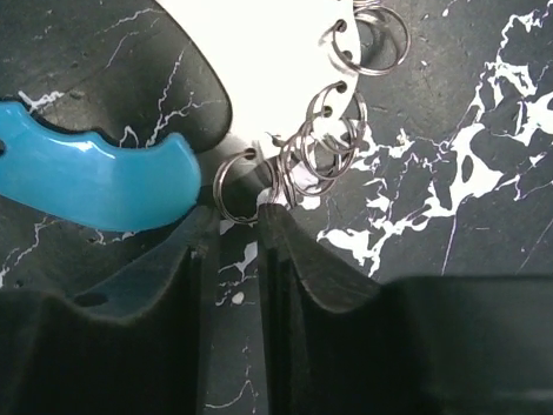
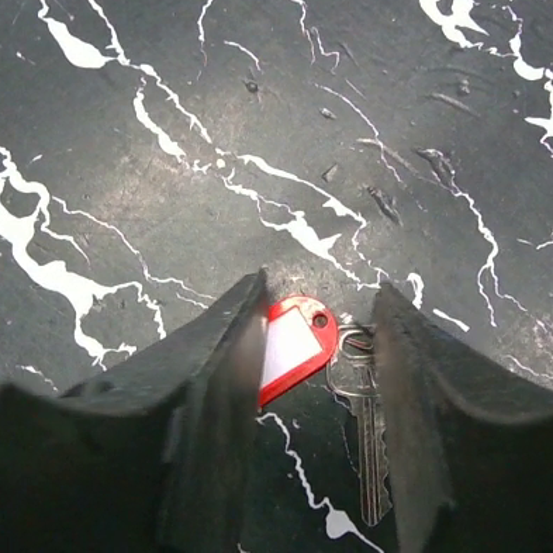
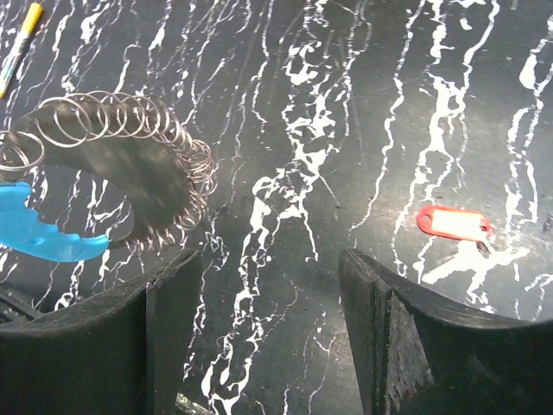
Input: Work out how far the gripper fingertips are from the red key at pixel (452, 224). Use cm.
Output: 17.2
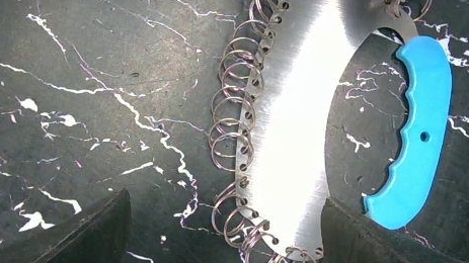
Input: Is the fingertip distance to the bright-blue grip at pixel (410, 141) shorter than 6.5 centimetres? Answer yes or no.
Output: No.
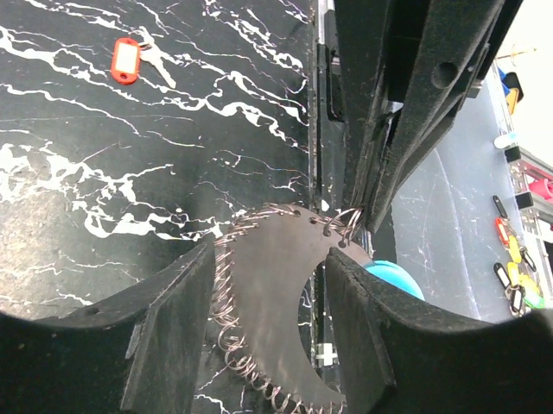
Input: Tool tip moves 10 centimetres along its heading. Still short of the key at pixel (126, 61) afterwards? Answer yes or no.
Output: Yes.
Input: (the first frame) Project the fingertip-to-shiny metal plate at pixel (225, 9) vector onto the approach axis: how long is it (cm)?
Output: 4.0
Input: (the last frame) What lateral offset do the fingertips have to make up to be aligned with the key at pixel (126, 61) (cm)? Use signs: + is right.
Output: -13.3
